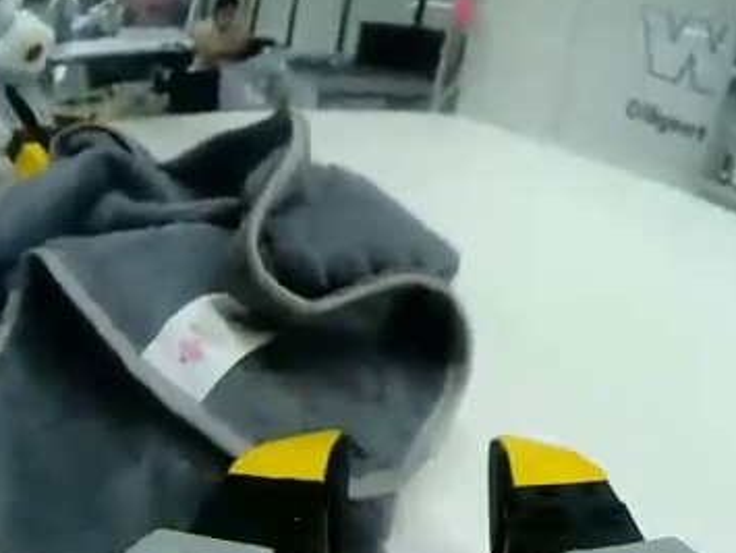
Question: Please verify whether the lens is less than 0.2 m from the spot at pixel (208, 390). Answer in JSON.
Answer: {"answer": true}

Question: i need the depth for the spot at pixel (554, 512)
(in m) Answer in JSON.
Answer: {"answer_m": 0.070}

Question: Estimate the camera's range to the spot at pixel (324, 88). (in m) Answer in JSON.
Answer: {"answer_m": 2.261}

Question: Need depth of the spot at pixel (525, 444) from the camera. (in m) Answer in JSON.
Answer: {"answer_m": 0.097}

Question: Give the depth of the spot at pixel (108, 464) relative to the camera. (in m) Answer in JSON.
Answer: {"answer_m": 0.127}

